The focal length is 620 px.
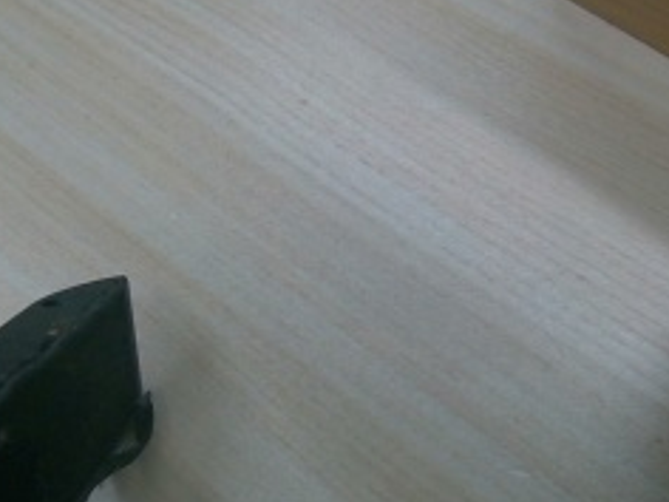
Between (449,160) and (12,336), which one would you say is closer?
(12,336)

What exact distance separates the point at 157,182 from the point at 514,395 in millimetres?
76

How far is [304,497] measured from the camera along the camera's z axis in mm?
94

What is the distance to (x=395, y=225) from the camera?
112 mm

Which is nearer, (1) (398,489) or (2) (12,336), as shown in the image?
(2) (12,336)

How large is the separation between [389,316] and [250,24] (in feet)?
0.24

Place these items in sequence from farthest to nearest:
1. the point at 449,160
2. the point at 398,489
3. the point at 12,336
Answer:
the point at 449,160
the point at 398,489
the point at 12,336

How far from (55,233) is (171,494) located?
5.3 centimetres

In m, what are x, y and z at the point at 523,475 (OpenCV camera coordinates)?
(0.029, 0.034, 0.092)

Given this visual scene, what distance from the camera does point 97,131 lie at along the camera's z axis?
127 millimetres

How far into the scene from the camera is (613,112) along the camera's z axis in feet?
0.39

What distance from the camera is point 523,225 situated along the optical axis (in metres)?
0.11

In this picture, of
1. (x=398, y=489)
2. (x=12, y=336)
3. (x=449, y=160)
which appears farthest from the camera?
(x=449, y=160)

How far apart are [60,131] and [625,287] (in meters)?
0.11

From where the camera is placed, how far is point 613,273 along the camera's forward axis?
0.10 m

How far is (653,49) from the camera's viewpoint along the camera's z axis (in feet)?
0.41

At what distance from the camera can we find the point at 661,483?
89 mm

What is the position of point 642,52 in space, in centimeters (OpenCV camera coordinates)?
(6.4, -4.2, 12.4)

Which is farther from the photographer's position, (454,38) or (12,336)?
(454,38)

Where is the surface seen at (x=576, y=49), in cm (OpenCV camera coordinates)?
(5.1, -4.2, 12.6)

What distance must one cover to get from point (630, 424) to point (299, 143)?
7.7 cm

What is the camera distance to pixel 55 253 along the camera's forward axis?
0.380 feet
